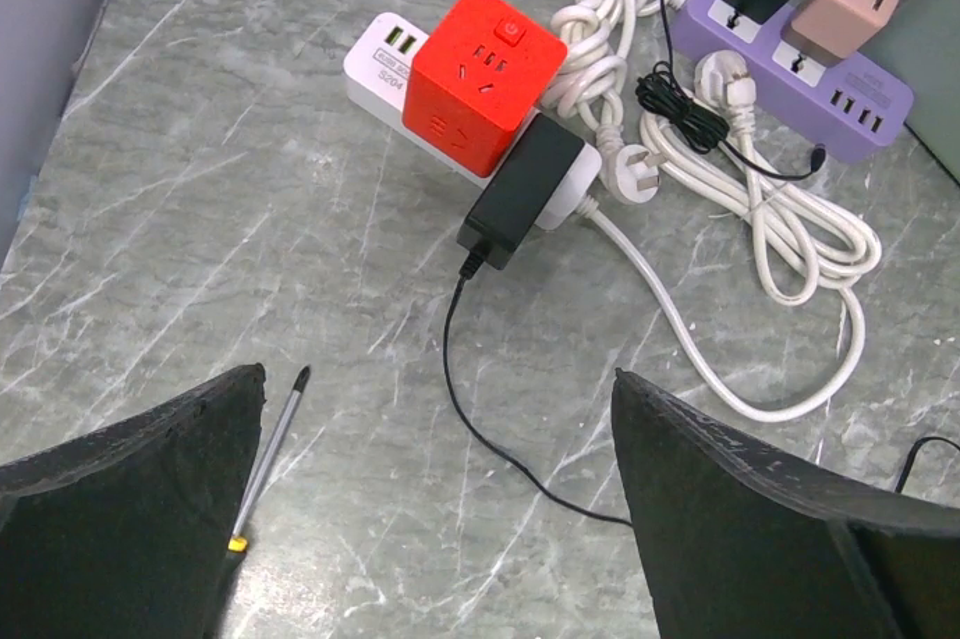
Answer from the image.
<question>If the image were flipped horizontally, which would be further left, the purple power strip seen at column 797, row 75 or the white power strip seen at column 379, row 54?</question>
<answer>the purple power strip</answer>
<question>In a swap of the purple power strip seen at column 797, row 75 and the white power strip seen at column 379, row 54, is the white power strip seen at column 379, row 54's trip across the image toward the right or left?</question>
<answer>right</answer>
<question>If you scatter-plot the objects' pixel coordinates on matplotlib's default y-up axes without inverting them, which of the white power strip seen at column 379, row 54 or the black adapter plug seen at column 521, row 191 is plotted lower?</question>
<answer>the white power strip</answer>
